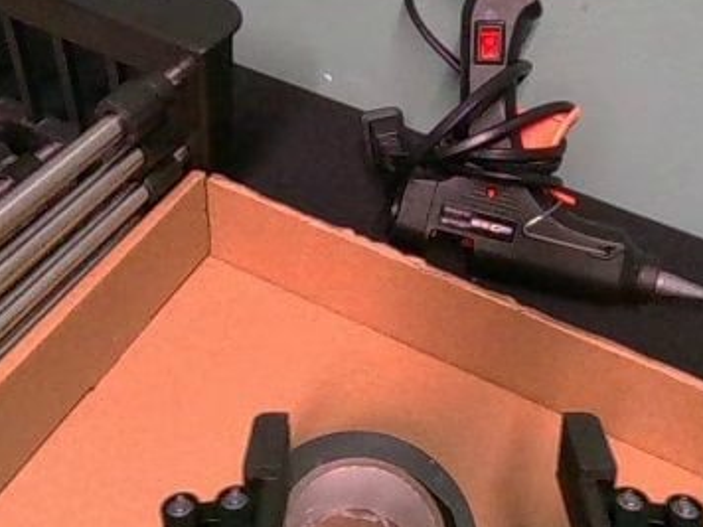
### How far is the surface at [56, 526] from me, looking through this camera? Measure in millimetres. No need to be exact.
~226 millimetres.

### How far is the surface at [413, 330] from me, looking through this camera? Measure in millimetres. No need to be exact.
~269 millimetres.

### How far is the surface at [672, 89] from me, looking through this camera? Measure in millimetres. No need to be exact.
~280 millimetres.

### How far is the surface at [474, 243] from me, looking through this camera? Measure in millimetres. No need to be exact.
~286 millimetres.

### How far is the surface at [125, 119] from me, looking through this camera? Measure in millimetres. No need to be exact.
~226 millimetres.

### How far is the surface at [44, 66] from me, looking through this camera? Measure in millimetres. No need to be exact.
~291 millimetres.

